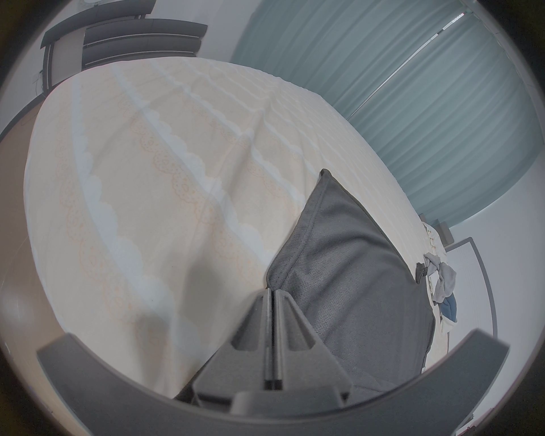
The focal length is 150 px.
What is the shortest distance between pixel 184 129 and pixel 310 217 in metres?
0.16

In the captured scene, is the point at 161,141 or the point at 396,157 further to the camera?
the point at 396,157

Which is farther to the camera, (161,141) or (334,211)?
(334,211)

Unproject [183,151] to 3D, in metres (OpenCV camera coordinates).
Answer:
(-0.076, -0.058, 0.109)

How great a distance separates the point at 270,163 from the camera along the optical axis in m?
0.16

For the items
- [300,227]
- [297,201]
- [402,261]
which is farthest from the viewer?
[402,261]

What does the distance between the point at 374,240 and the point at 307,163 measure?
15.8 centimetres

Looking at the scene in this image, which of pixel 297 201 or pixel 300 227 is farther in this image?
pixel 297 201

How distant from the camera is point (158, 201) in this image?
0.272ft

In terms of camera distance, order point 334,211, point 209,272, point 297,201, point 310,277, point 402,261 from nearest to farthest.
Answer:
1. point 209,272
2. point 310,277
3. point 297,201
4. point 334,211
5. point 402,261

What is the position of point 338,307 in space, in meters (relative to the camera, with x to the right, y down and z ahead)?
(0.059, 0.079, 0.111)

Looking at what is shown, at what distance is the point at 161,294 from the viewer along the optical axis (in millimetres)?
63

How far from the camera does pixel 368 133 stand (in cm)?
108.8

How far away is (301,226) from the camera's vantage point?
0.14 metres

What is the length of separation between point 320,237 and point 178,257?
0.12 meters

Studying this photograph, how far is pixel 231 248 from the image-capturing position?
0.10 metres

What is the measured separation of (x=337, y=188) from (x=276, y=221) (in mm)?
131

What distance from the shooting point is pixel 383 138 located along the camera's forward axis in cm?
104.0

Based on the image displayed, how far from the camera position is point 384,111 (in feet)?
2.97

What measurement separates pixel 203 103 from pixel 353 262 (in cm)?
27.6

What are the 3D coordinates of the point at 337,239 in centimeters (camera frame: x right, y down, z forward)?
(7.2, 2.3, 15.1)

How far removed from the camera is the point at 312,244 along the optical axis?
0.423 ft

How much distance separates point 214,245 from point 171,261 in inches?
1.14
